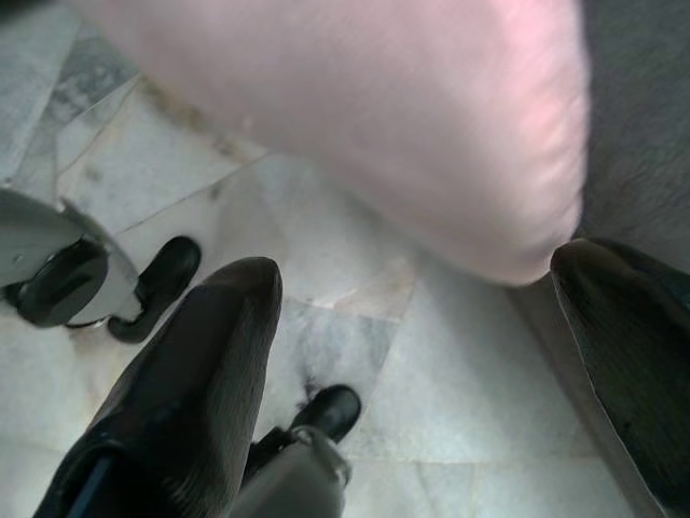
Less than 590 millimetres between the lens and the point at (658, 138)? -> Yes.
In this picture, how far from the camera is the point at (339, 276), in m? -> Maybe 0.656 metres.
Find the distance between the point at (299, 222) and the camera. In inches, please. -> Somewhere near 26.5 inches.
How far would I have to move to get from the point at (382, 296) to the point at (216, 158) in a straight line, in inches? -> Roughly 14.3 inches in a straight line.
